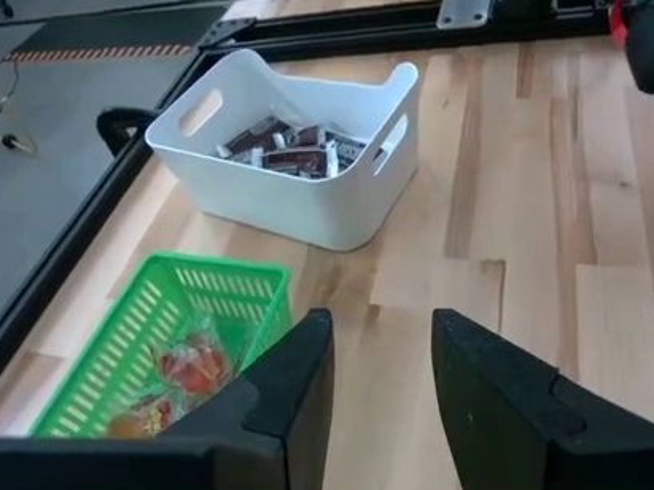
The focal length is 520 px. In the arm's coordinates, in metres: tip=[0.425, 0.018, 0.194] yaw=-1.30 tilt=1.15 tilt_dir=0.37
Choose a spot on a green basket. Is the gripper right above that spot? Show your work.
Green basket: pixel (167, 365)
Spot straight below the gripper: below the picture
Error right in the picture ≈ -0.153 m
Error up in the picture ≈ 0.107 m
Picture right, in the arm's axes = (cos(yaw), sin(yaw)) = (cos(-1.30), sin(-1.30)) = (0.267, -0.964)
Picture up, in the arm's axes = (-sin(yaw), cos(yaw)) = (0.964, 0.267)
Move = error right × picture right + error up × picture up = -0.153 × (0.267, -0.964) + 0.107 × (0.964, 0.267) = (0.062, 0.176) m
New position = tip + move = (0.425, 0.018) + (0.062, 0.176) = (0.487, 0.194) m
Length of the move = √(0.062² + 0.176²) = 0.187 m
Lined up (within 0.02 m)? 0.187 ≥ 0.02, so no
